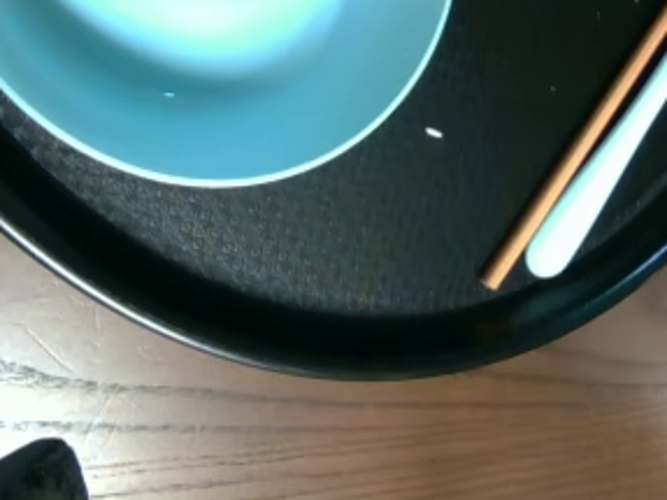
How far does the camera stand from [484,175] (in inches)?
10.65

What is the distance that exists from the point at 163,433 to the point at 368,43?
14.1cm

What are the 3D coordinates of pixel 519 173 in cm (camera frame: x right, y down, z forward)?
(7.0, -2.9, 27.6)

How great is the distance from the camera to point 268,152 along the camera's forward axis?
7.74 inches

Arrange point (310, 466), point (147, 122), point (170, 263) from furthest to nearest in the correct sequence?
1. point (310, 466)
2. point (170, 263)
3. point (147, 122)

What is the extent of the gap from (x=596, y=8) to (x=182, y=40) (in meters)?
0.152

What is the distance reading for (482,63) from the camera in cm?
25.7

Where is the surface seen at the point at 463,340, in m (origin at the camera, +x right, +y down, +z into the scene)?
(0.048, 0.033, 0.276)

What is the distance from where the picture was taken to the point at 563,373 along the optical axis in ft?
1.055

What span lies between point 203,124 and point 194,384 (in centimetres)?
9.2

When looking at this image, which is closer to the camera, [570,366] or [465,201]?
[465,201]

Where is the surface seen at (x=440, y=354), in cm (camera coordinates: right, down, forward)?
(3.9, 3.7, 27.1)

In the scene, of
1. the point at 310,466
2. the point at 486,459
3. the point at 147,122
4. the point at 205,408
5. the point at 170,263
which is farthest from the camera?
the point at 486,459

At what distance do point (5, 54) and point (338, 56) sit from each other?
0.280 feet

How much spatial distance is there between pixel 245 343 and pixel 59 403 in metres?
0.057

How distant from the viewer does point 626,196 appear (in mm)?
298

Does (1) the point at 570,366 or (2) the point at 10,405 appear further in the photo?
(1) the point at 570,366

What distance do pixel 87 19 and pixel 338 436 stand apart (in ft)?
0.541

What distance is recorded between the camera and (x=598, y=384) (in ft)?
1.093

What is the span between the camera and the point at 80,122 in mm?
177

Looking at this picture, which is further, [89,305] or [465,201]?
[465,201]

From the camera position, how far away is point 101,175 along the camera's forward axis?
220mm

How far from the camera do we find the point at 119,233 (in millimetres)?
226
